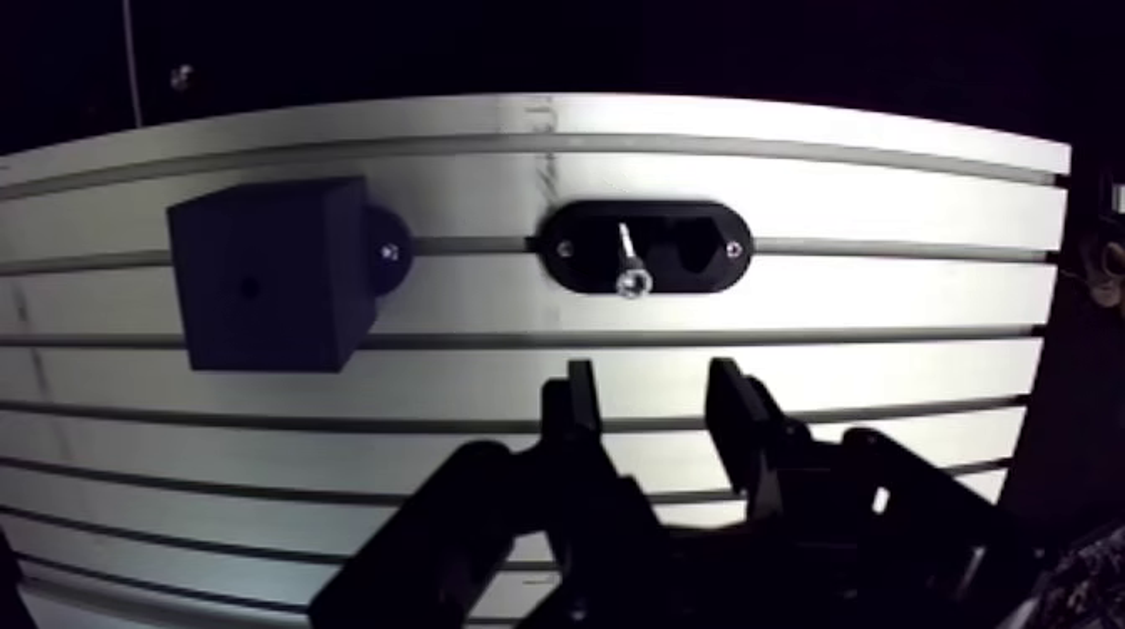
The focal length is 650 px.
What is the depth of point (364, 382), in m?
0.338
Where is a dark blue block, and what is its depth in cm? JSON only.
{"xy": [268, 276], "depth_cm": 24.6}
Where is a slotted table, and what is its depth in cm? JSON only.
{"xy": [869, 218], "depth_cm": 30.7}
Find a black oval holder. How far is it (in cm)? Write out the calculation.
Pixel: (670, 214)
Opposite edges: (528, 248), (755, 248)
Size in the image = 755 - 528 = 227 px
True size ≈ 11.4 cm
Distance from the camera = focal length · true size / size in the image = 650 · 11.4 / 227 = 32.6 cm
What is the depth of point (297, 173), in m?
0.302
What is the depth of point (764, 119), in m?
0.293
